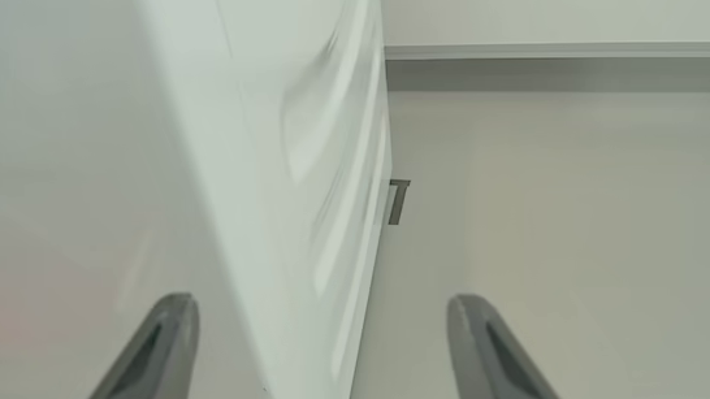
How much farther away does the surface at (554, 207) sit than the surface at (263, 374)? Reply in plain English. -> The extra depth of the surface at (554, 207) over the surface at (263, 374) is 43.3 cm.
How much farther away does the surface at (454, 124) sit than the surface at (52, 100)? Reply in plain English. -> The extra depth of the surface at (454, 124) over the surface at (52, 100) is 68.3 cm.
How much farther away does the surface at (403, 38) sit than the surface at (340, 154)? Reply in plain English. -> The extra depth of the surface at (403, 38) over the surface at (340, 154) is 40.6 cm.
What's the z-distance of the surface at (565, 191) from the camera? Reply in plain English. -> The surface at (565, 191) sits 77.4 cm from the camera.
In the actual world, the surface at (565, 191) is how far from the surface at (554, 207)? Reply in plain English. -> distance from the surface at (565, 191) to the surface at (554, 207) is roughly 3.0 cm
